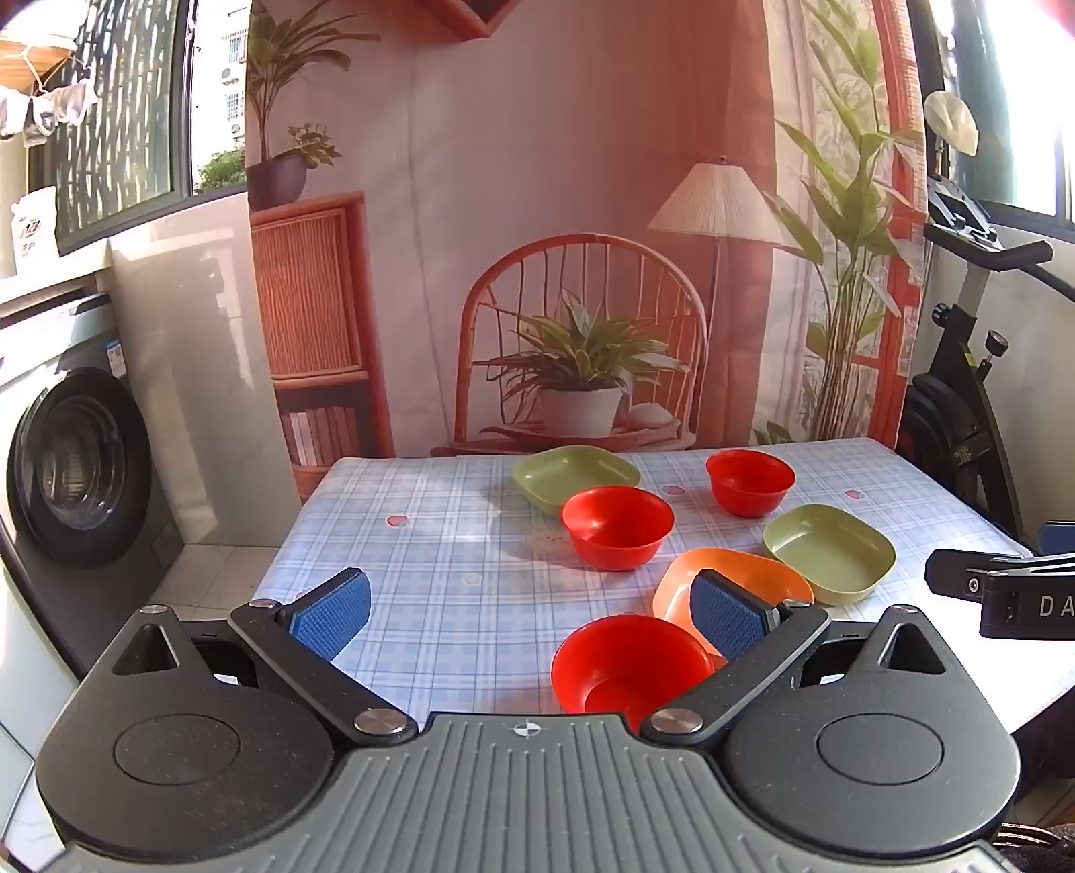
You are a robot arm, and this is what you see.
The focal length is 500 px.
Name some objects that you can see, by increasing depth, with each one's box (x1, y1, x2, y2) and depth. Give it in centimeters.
red bowl: [551, 614, 714, 732]; 37.0 cm
orange plate: [652, 548, 814, 668]; 44.9 cm
green plate: [763, 504, 896, 606]; 48.5 cm
red bowl: [561, 486, 675, 571]; 55.6 cm
red bowl: [706, 449, 796, 518]; 62.8 cm
green plate: [512, 445, 640, 516]; 67.4 cm

